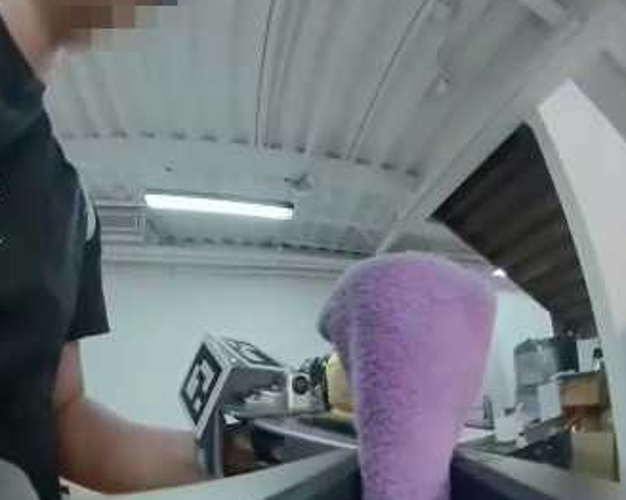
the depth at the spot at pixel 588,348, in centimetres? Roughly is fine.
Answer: 124
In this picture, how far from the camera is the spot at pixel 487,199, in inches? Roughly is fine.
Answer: 86
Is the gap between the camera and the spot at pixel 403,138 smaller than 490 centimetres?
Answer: Yes.
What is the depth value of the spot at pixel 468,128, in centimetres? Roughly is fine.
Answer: 162
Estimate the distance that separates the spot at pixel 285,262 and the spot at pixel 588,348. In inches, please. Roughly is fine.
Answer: 115
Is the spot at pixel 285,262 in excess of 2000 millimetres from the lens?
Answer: Yes.
